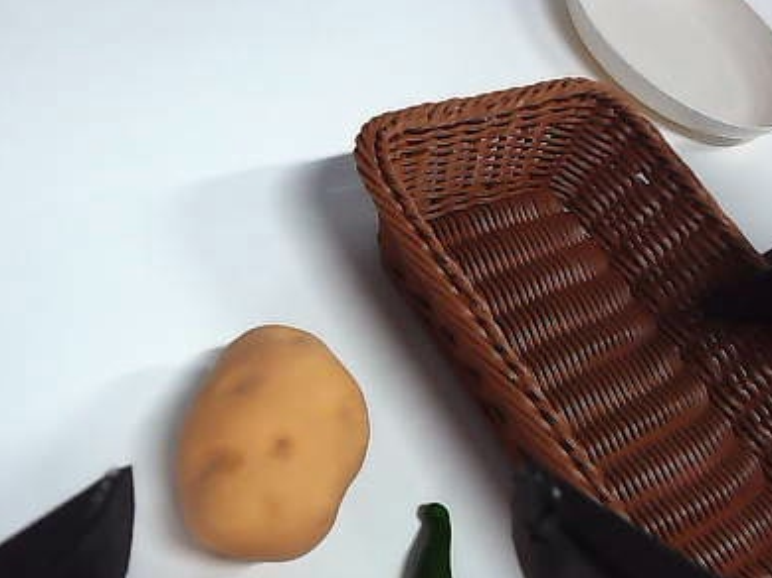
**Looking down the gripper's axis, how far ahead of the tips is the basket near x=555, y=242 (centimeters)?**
35.3 cm

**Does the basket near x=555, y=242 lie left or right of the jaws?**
Right

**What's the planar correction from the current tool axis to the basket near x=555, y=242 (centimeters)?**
Right by 12.4 cm / down by 6.2 cm

